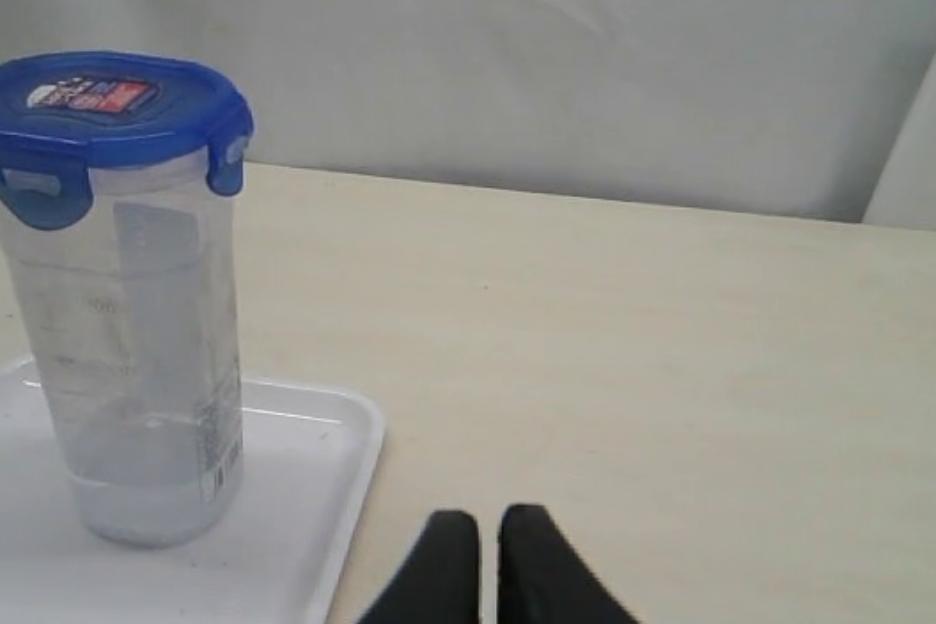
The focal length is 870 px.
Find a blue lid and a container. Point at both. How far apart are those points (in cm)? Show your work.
Blue lid: at (43, 119), depth ≈ 25.6 cm
Container: at (107, 155), depth ≈ 24.8 cm
Offset in the image plane ≈ 2.5 cm
Depth offset = 25.6 − 24.8 = 0.8 cm
Total distance = √(offset in the image plane² + depth offset²) = √(2.5² + 0.8²) = 2.6 cm
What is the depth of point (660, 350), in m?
0.528
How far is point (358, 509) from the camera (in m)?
0.379
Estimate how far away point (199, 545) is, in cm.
36.6
